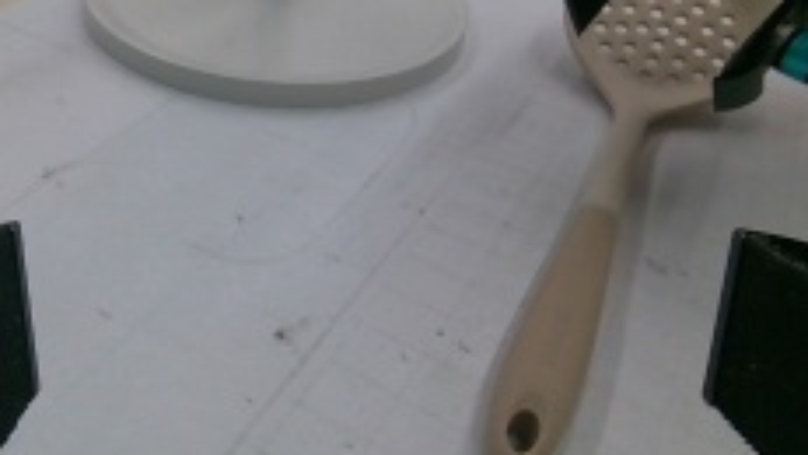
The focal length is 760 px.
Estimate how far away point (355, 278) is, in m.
0.268
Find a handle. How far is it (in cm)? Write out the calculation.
Pixel: (554, 334)
Edges: (511, 330), (588, 352)
Size in the image = √((588 − 511)² + (352 − 330)²) = 80 px
Physical size ≈ 2.4 cm
Distance = focal length × physical size ÷ size in the image = 760 × 2.4 ÷ 80 = 22.8 cm
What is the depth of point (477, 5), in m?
0.461
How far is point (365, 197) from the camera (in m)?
0.303
